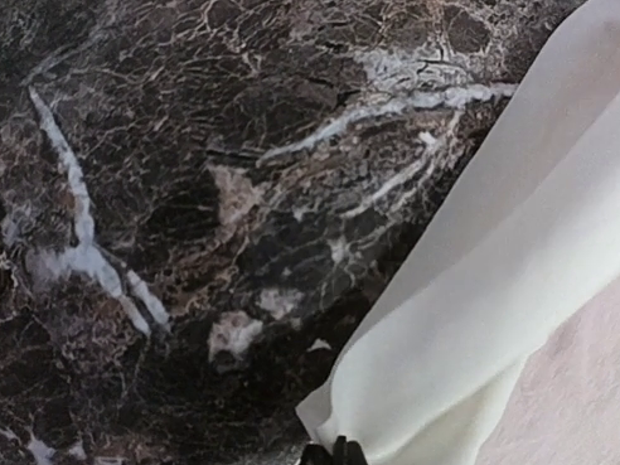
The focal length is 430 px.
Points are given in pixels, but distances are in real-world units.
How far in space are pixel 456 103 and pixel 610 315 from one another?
9.4 centimetres

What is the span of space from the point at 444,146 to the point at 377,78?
2.7 cm

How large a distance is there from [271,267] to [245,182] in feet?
0.072

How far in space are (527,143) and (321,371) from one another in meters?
0.089

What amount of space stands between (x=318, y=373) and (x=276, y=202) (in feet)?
0.151

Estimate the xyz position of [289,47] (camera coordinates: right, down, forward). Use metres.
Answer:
(-0.006, -0.048, 0.106)

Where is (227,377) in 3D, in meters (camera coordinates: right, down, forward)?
(-0.021, 0.037, 0.105)

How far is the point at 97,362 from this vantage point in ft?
0.321

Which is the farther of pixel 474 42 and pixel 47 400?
pixel 474 42

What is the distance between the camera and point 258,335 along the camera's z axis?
4.19 inches

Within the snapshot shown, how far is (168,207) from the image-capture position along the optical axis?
0.331 feet

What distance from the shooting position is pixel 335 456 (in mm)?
83

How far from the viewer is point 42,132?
0.093 metres

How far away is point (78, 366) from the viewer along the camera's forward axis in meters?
0.097

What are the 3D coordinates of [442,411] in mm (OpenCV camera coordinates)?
(36, 48, 107)

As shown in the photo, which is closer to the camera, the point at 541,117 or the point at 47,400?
the point at 47,400

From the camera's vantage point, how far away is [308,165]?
0.108m

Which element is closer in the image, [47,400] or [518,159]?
[47,400]

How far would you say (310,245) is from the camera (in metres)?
0.109

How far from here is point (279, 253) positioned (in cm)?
10.7

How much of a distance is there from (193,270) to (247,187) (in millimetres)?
24
